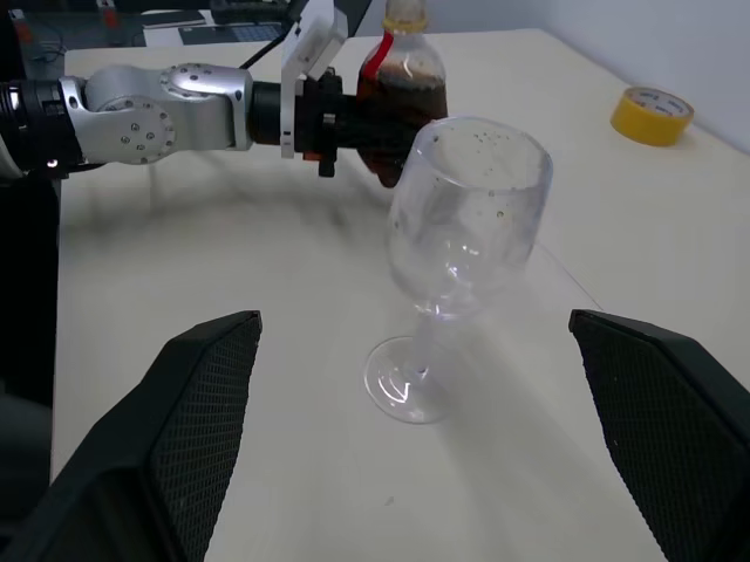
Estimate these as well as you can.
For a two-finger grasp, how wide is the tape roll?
90 millimetres
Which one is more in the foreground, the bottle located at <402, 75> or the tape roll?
The bottle
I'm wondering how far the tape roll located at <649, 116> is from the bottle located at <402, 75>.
432 millimetres
